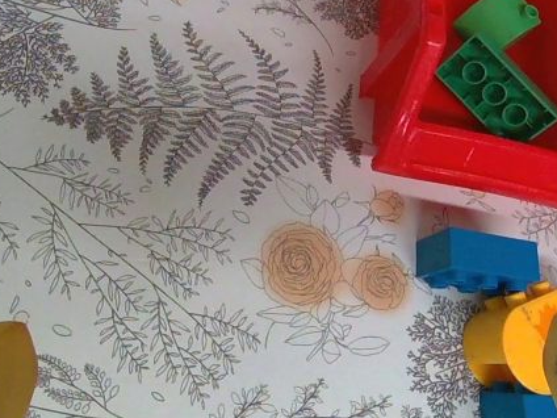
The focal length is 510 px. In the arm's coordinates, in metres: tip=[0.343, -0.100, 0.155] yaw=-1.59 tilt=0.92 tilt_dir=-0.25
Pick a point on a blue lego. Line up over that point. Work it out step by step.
Blue lego: at (472, 260)
Going straight down, the gripper lands at: (193, 370)
Gap right in the picture ≈ 0.119 m
Gap up in the picture ≈ 0.044 m
Picture right, in the arm's axes = (cos(yaw), sin(yaw)) = (cos(-1.59), sin(-1.59)) = (-0.019, -1.000)
Picture up, in the arm's axes = (-sin(yaw), cos(yaw)) = (1.000, -0.019)
Move = gap right × picture right + gap up × picture up = 0.119 × (-0.019, -1.000) + 0.044 × (1.000, -0.019) = (0.042, -0.120) m
New position = tip + move = (0.343, -0.100) + (0.042, -0.120) = (0.385, -0.220) m
Distance to move = √(0.042² + (-0.120)²) = 0.127 m
Already lined up (within 0.02 m)? 0.127 ≥ 0.02, so no
